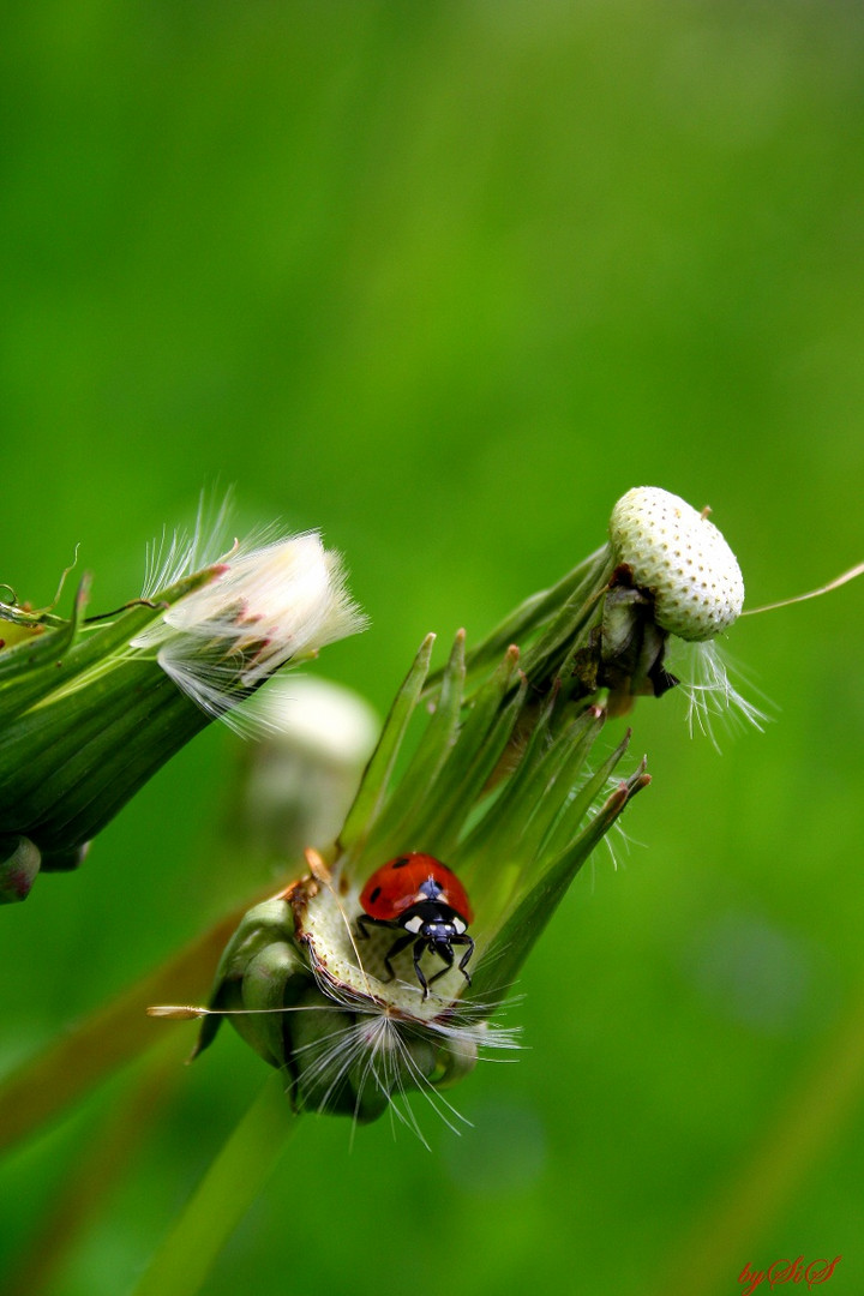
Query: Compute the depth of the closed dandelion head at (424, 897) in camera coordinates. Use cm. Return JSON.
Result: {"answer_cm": 10.2}
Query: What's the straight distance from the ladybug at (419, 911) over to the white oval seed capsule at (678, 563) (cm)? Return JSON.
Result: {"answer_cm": 2.2}
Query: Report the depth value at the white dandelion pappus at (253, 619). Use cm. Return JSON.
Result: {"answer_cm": 10.0}
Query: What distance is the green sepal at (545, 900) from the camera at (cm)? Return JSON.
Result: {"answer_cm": 10.0}
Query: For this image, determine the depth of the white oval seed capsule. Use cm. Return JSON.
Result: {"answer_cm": 10.0}
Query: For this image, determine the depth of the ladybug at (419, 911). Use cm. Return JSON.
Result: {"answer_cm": 10.1}
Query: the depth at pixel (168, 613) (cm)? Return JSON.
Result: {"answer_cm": 9.9}
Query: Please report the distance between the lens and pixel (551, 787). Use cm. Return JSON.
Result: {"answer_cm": 10.5}
